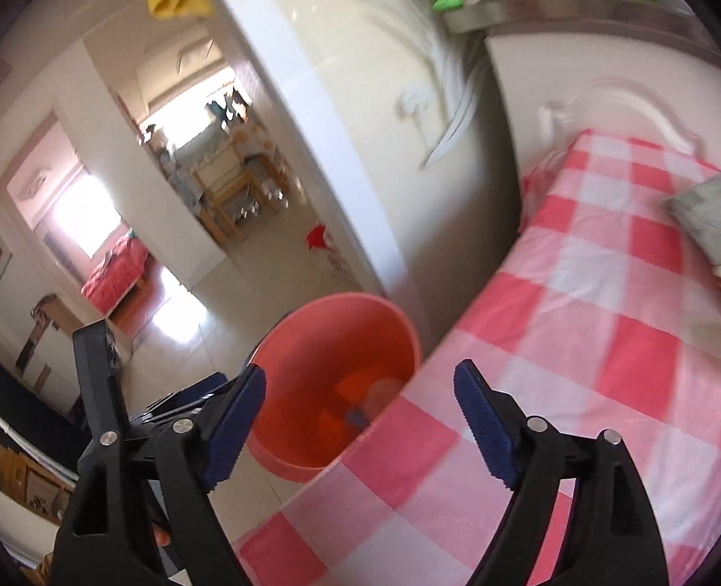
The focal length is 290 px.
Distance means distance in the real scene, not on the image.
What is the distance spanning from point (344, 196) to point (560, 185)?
23.8 cm

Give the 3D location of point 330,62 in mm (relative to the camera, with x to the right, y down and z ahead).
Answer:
(-37, -281, 269)

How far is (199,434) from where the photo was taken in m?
0.067

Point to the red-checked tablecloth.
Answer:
(599, 340)

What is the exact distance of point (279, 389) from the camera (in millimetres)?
358

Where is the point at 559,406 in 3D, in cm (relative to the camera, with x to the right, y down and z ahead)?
(10.7, 6.1, 12.0)

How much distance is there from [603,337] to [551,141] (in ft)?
1.211

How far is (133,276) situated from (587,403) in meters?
4.049

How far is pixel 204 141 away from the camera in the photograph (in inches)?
61.12

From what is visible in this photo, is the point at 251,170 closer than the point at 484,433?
No

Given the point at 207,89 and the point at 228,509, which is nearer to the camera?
the point at 228,509

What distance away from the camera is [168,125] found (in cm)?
339.6

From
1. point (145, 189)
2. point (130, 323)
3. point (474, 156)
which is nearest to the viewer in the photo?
point (474, 156)

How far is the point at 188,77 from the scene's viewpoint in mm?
3273

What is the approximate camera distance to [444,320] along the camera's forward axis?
60.9cm

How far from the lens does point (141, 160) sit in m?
1.388

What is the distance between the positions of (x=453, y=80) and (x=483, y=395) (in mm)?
495

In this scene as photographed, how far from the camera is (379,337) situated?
1.240 feet
